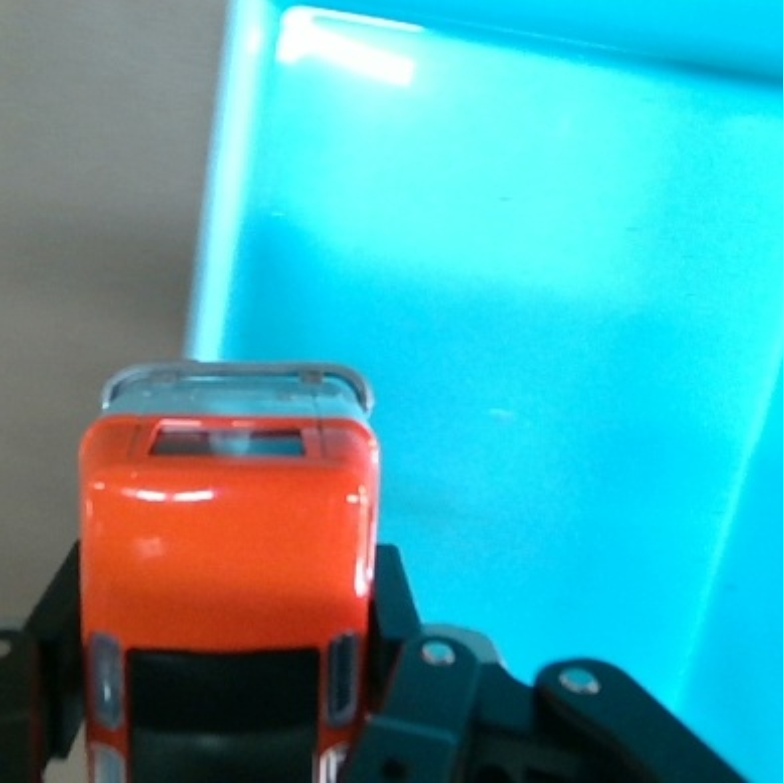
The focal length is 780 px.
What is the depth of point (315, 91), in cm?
29.1
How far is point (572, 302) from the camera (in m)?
0.31
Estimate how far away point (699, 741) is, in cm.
9.5
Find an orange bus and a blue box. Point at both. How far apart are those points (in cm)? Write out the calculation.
Orange bus: pixel (228, 480), depth ≈ 11.0 cm
Blue box: pixel (584, 180), depth ≈ 30.0 cm
Gap across the image ≈ 14.2 cm
Depth gap = 30.0 - 11.0 = 19.0 cm
Straight-line distance = sqrt(gap across the image^2 + depth gap^2) = sqrt(14.2^2 + 19.0^2) = 23.7 cm
